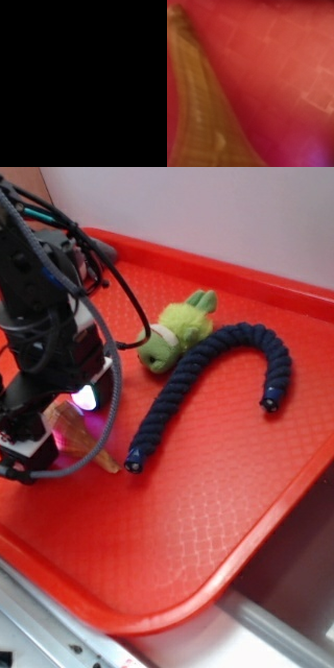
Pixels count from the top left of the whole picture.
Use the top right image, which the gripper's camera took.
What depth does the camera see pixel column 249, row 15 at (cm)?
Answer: Around 7.2 cm
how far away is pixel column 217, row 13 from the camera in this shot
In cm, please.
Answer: Around 7.2 cm
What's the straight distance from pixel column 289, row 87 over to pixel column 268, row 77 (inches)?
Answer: Around 0.3 in
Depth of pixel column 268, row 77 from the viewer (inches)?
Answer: Around 2.8 in
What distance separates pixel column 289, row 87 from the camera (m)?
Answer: Around 0.072 m
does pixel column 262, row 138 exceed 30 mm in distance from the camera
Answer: Yep
